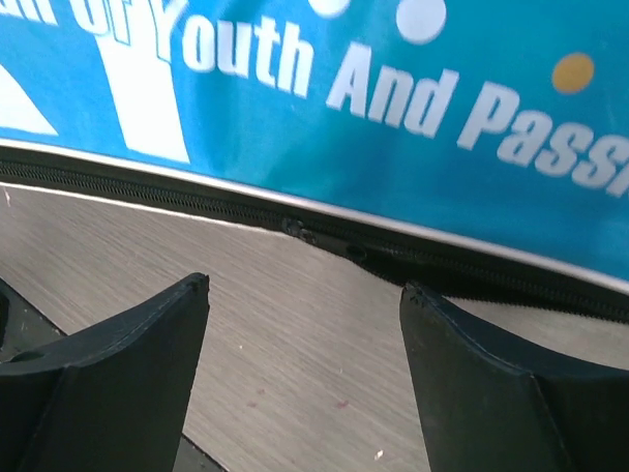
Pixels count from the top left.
- depth of the spot at column 578, row 304
Measure in inches.
= 6.9
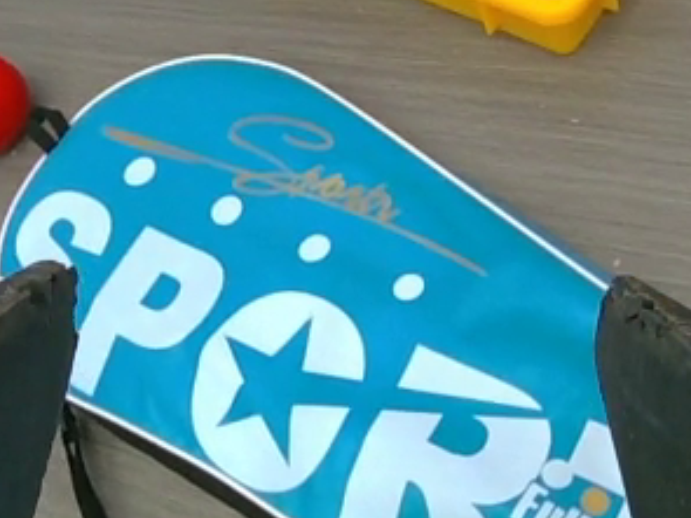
- depth of the spot at column 204, row 125
Measure in inches.
= 22.4
